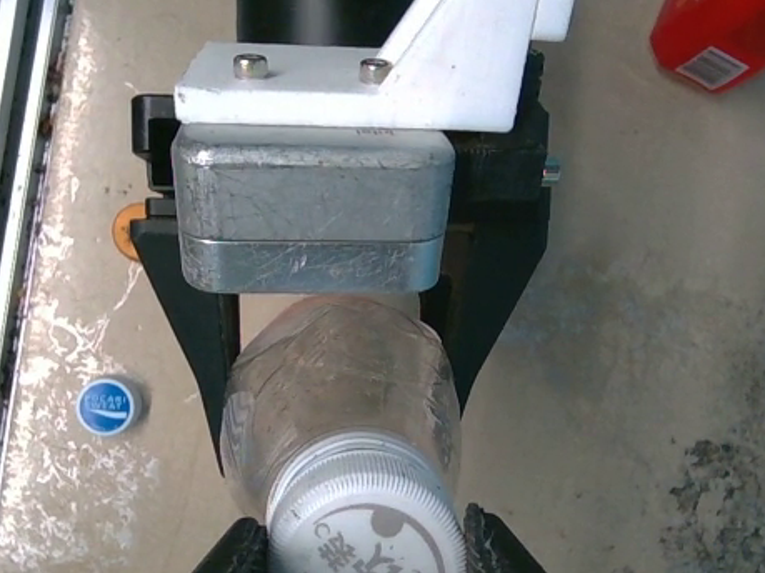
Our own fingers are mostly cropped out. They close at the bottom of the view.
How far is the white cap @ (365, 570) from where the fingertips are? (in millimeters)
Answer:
3
